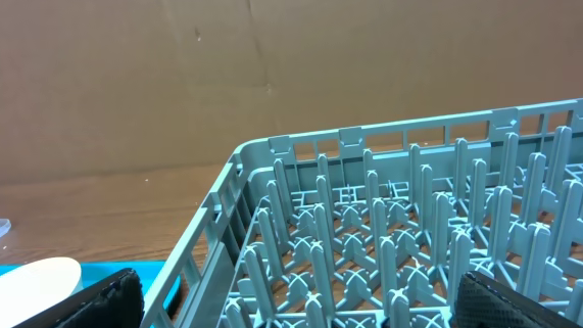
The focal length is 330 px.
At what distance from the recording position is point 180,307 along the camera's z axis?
32.8 cm

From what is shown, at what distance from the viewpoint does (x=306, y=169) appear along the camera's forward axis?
0.46 meters

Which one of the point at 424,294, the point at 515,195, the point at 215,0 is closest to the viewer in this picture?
the point at 424,294

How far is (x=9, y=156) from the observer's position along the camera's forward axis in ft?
2.49

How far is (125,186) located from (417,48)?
0.59 m

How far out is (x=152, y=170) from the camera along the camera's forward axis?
711 millimetres

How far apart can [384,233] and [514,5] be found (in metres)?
0.44

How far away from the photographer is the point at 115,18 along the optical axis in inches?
23.08

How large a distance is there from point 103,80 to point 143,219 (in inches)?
11.92

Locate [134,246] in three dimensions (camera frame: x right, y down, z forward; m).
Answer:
(-0.217, 0.114, 0.459)

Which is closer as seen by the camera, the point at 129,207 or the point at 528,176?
the point at 528,176

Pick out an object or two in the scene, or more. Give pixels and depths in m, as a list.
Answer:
- rack [402,219]: 0.386 m

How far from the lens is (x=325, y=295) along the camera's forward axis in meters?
0.27

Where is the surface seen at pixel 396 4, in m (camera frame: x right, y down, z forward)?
(0.165, -0.250, 0.515)

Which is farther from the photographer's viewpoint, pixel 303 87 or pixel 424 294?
pixel 303 87

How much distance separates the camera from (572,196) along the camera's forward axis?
26.9cm

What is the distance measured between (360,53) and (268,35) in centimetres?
16.0

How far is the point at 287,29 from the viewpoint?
554 millimetres
